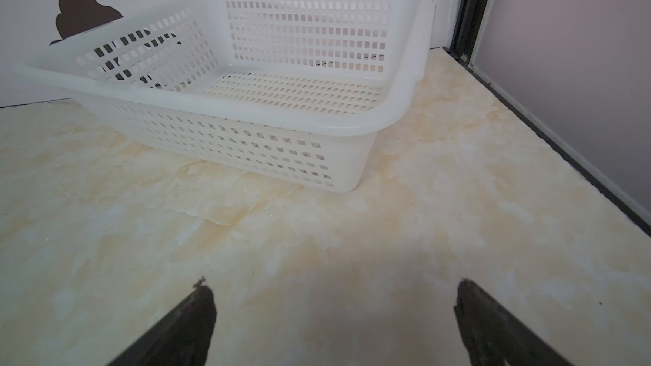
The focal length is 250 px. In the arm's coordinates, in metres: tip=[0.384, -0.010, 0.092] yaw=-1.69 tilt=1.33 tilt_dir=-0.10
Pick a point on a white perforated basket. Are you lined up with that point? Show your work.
White perforated basket: at (262, 81)
Where the gripper would land if lowered straight down: (344, 355)
Offset right in the image: about -0.111 m
Offset up in the image: about 0.319 m
Image right, in the arm's axes = (cos(yaw), sin(yaw)) = (cos(-1.69), sin(-1.69)) = (-0.119, -0.993)
Image up, in the arm's axes = (-sin(yaw), cos(yaw)) = (0.993, -0.119)
Move = offset right * image right + offset up * image up = -0.111 * (-0.119, -0.993) + 0.319 * (0.993, -0.119) = (0.330, 0.072) m
Target = tip + move = (0.384, -0.010) + (0.330, 0.072) = (0.714, 0.062) m
Length of the move = sqrt(0.330^2 + 0.072^2) = 0.338 m
Lined up (within 0.02 m)? 0.338 >= 0.02, so no
